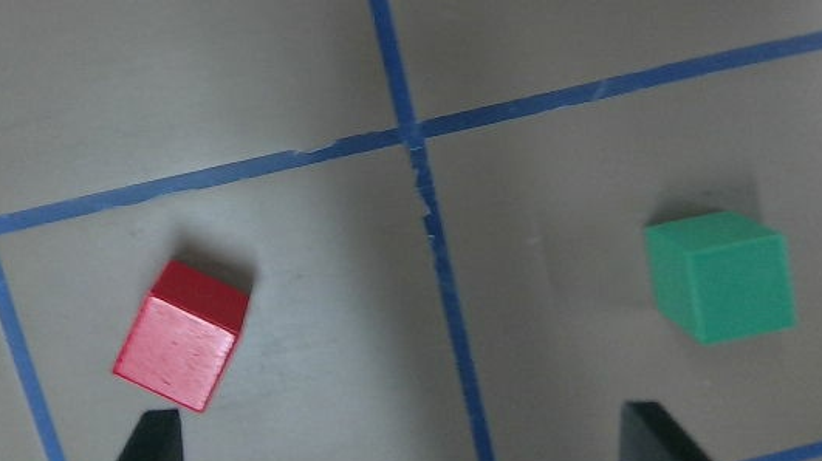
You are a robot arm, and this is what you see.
**What advance is still needed to bring the fingertips level with the red block, in centimetres? Leave out the unit.**
19.3

**Would the gripper have to move left or right to meet the red block?**
left

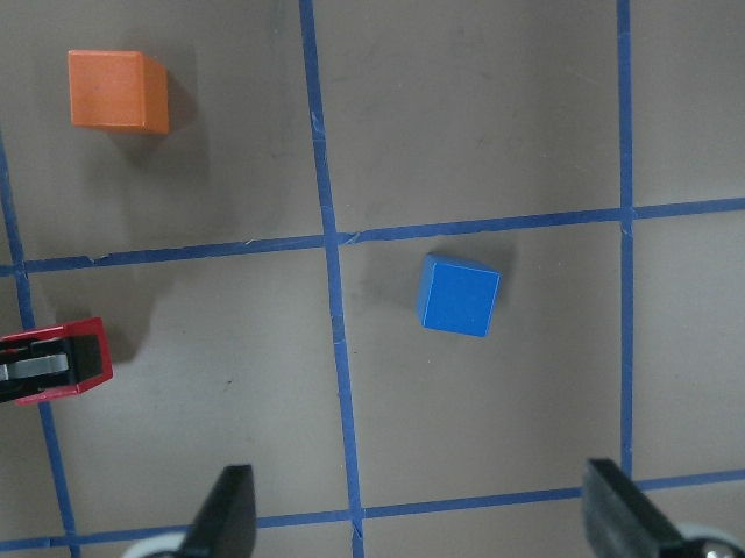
**What advance is still needed to bring the fingertips level with the blue block, in centimetres? Leave out the unit.**
23.1

**Would the gripper have to move left or right to meet the blue block?**
right

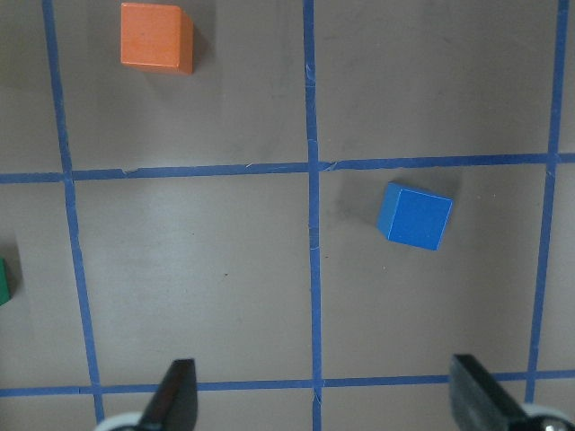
**What advance is still needed to bring the fingertips level with the blue block, in centimetres? Leave out the unit.**
21.9

**Would the gripper have to move left or right to meet the blue block?**
right

